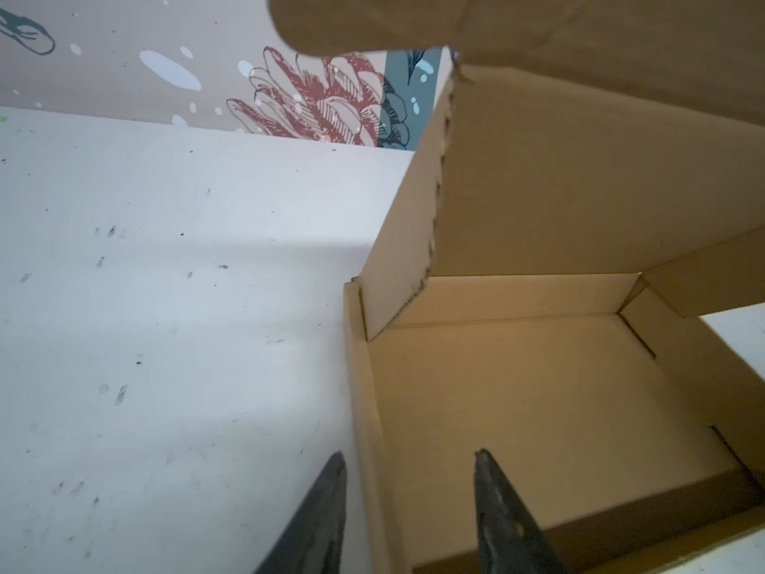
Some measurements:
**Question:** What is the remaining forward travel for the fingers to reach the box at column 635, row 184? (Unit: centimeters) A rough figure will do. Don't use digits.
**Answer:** seven centimetres

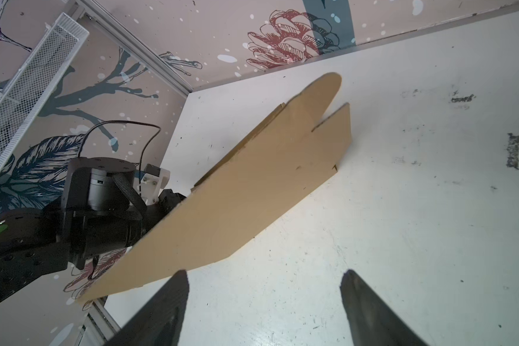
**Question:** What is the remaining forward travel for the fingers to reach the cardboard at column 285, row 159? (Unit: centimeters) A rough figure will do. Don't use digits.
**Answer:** seventeen centimetres

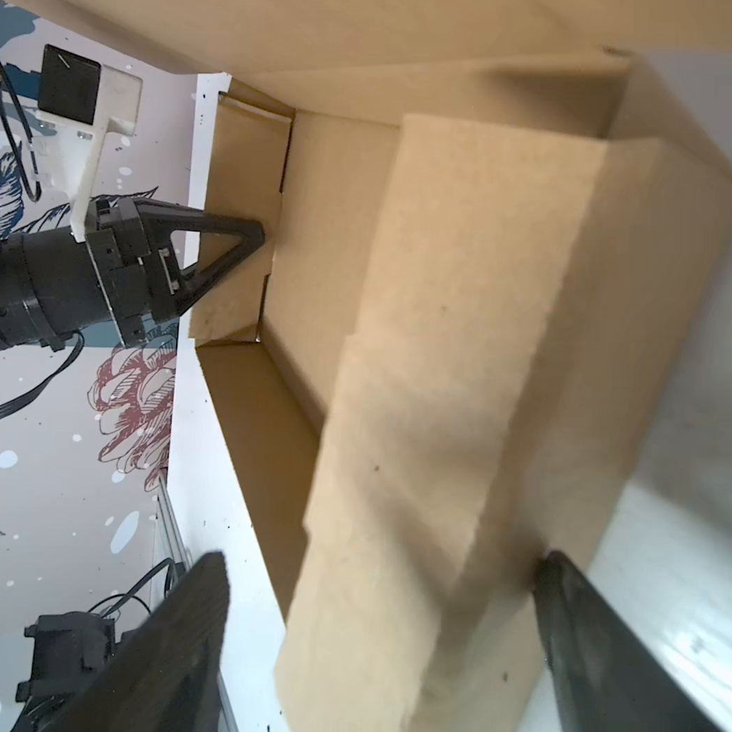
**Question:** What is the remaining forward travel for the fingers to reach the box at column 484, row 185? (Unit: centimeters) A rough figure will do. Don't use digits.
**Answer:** two centimetres

